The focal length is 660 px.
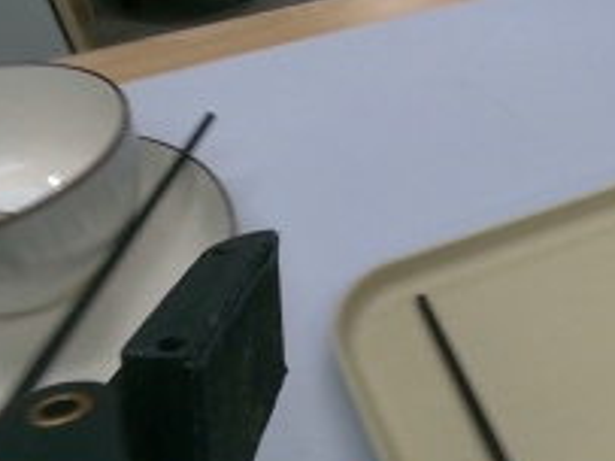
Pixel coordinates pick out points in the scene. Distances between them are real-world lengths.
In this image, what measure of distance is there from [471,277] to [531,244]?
0.033m

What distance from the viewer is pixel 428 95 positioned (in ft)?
1.218

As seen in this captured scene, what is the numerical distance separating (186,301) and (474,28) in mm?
386

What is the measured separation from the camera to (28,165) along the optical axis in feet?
1.001

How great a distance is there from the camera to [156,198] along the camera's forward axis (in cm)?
28.0

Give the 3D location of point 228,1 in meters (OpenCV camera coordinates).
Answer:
(-0.204, -0.613, 1.816)

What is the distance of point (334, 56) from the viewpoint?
41.4 cm

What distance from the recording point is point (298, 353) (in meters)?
0.256

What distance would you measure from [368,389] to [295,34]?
31.0 centimetres

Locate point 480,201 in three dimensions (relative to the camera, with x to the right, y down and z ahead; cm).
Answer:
(8.2, -1.4, 30.2)

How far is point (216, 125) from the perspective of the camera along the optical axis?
14.76 inches

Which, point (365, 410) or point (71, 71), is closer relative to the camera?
point (365, 410)

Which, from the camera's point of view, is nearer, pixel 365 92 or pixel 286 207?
pixel 286 207

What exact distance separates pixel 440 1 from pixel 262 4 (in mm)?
1386

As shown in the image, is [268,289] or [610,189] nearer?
[268,289]

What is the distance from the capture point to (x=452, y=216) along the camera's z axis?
29.8cm

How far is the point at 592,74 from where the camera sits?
14.42 inches

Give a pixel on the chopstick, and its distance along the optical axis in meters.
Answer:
[486,429], 0.217 meters
